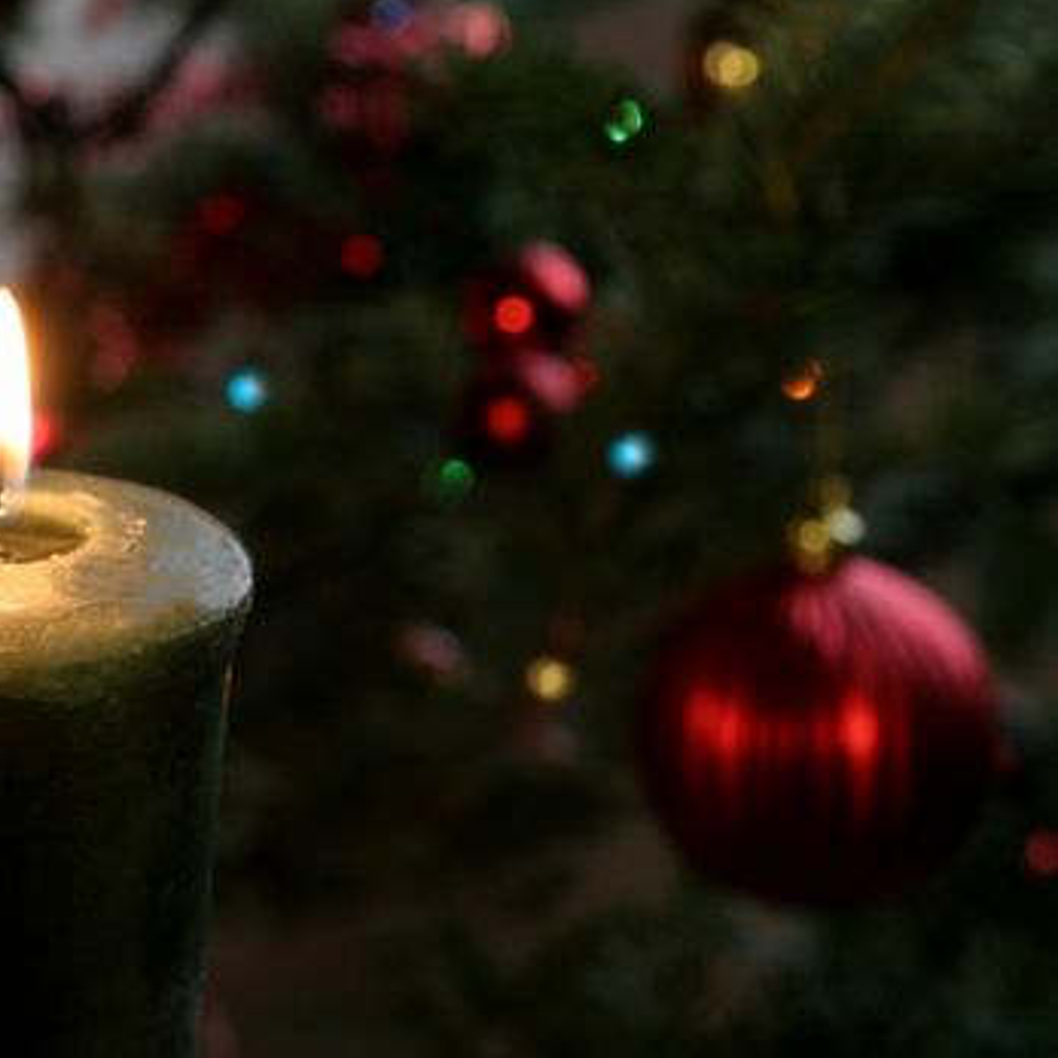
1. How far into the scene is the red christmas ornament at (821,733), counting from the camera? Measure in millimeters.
In this image, the depth of the red christmas ornament at (821,733) is roughly 678 millimeters.
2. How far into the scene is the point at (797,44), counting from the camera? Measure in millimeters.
In this image, the depth of the point at (797,44) is roughly 615 millimeters.
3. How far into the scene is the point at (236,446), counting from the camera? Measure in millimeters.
In this image, the depth of the point at (236,446) is roughly 776 millimeters.
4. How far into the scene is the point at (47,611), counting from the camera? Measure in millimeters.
In this image, the depth of the point at (47,611) is roughly 408 millimeters.
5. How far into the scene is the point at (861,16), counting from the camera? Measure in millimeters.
In this image, the depth of the point at (861,16) is roughly 604 millimeters.
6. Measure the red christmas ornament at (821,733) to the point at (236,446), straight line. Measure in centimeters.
Between the red christmas ornament at (821,733) and the point at (236,446), the distance is 16.3 centimeters.
